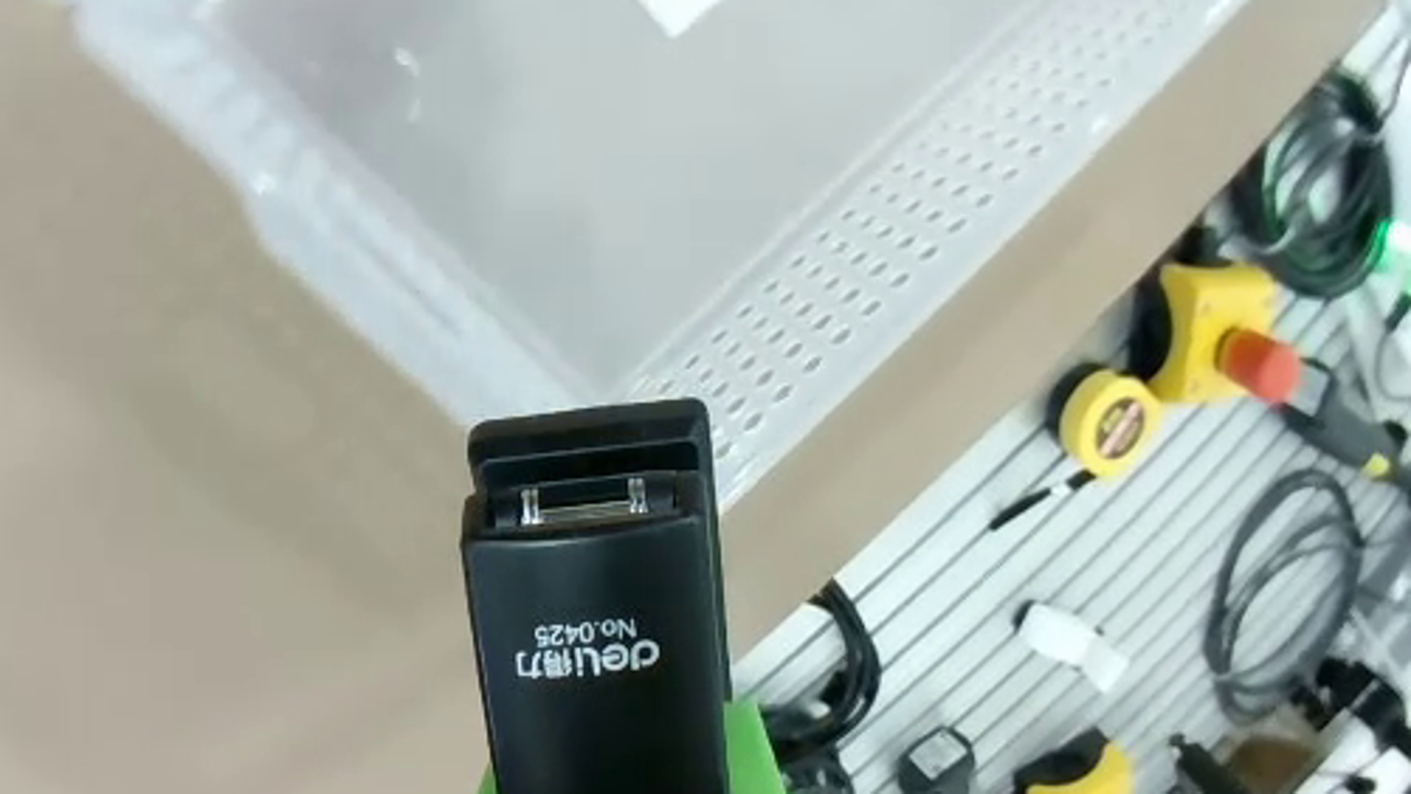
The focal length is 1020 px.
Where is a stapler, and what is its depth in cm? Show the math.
Position in the image: (598, 781)
Edge pixels: (492, 777), (728, 757)
Size in the image = sqrt((728 - 492)**2 + (777 - 757)**2) = 237 px
Actual size ~ 2.7 cm
Distance = focal length * actual size / size in the image = 1020 * 2.7 / 237 = 11.6 cm
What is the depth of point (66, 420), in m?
0.31
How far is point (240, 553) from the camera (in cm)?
34.2
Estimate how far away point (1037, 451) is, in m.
0.57
